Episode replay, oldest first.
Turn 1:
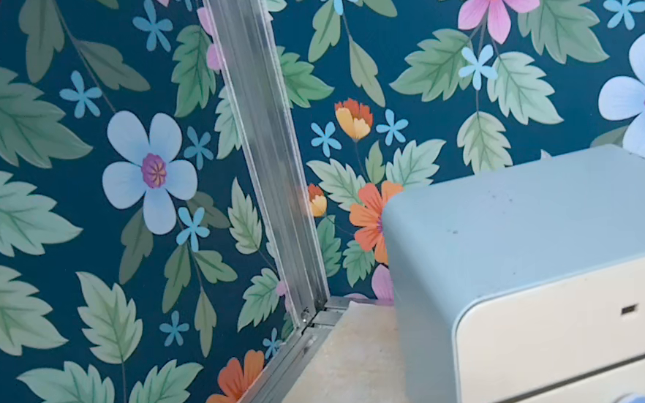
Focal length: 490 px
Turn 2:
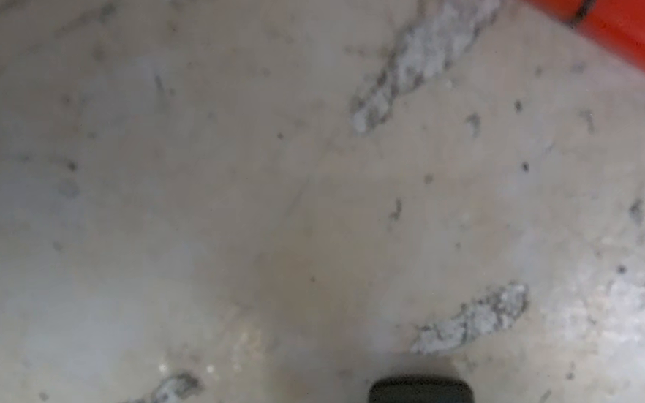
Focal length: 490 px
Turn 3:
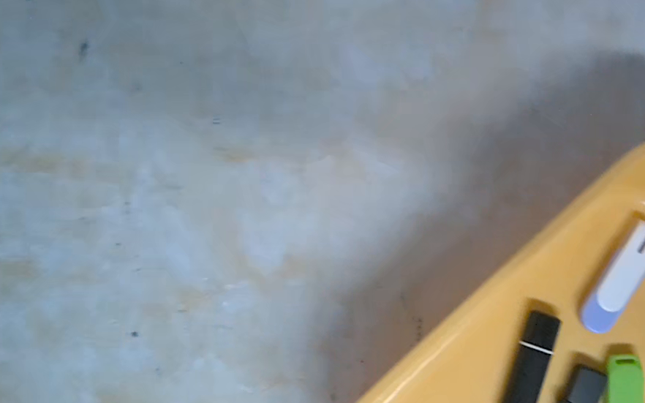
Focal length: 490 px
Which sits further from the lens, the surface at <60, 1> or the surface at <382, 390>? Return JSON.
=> {"value": "surface at <60, 1>"}
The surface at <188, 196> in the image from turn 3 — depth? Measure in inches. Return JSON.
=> {"value_in": 10.7}
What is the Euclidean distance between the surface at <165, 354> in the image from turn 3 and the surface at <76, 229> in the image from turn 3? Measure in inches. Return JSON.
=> {"value_in": 2.9}
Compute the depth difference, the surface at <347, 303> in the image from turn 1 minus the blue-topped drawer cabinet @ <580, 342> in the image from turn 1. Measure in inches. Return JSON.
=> {"value_in": 14.3}
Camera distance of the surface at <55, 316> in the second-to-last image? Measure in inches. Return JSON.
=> {"value_in": 3.4}
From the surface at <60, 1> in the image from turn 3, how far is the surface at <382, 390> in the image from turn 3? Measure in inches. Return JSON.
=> {"value_in": 9.4}
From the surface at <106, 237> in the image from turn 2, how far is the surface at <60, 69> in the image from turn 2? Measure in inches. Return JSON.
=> {"value_in": 0.9}
